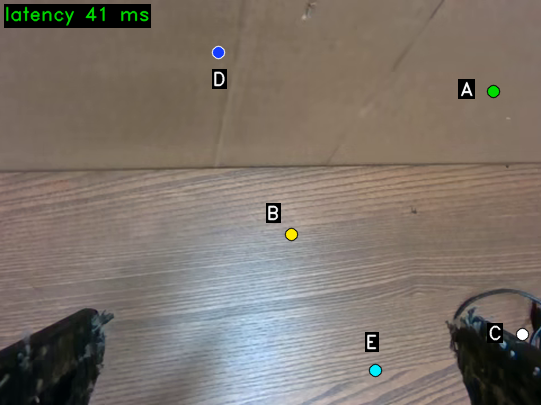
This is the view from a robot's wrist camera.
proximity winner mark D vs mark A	Mark D
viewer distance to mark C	0.446m
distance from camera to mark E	0.394m
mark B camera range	0.432m
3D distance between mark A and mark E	0.323m
